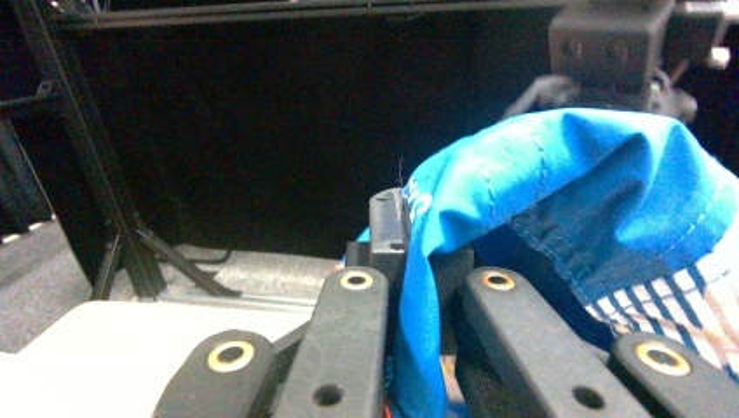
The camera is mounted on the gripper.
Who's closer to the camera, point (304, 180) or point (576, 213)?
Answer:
Point (576, 213).
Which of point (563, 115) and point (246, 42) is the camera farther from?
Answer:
Point (246, 42).
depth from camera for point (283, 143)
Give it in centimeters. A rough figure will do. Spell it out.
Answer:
One hundred twenty-five centimetres.
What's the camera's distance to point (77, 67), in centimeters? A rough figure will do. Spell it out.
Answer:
One hundred seven centimetres.
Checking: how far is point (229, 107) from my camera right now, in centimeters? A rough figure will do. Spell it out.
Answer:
One hundred twenty-two centimetres.
